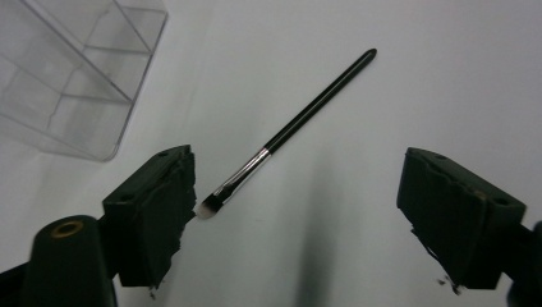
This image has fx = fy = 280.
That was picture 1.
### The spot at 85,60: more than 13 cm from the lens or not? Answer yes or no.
yes

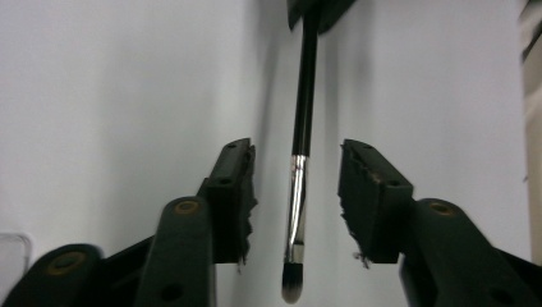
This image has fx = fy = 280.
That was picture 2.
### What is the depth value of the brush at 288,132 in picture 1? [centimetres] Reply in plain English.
17.1 cm from the camera.

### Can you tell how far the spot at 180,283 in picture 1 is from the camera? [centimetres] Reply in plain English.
The spot at 180,283 in picture 1 sits about 15.1 cm away.

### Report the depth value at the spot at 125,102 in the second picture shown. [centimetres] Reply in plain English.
17.8 cm.

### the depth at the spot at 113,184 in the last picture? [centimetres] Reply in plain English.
Maybe 17.2 cm.

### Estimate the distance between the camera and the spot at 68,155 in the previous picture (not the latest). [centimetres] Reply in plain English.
Somewhere near 18.3 cm.

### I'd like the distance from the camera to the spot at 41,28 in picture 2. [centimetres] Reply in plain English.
The spot at 41,28 in picture 2 sits about 18.3 cm away.

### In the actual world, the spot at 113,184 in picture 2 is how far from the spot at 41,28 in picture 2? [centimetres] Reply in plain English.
11.7 cm or so.

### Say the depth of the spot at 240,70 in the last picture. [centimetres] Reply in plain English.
Its depth is about 18.2 cm.

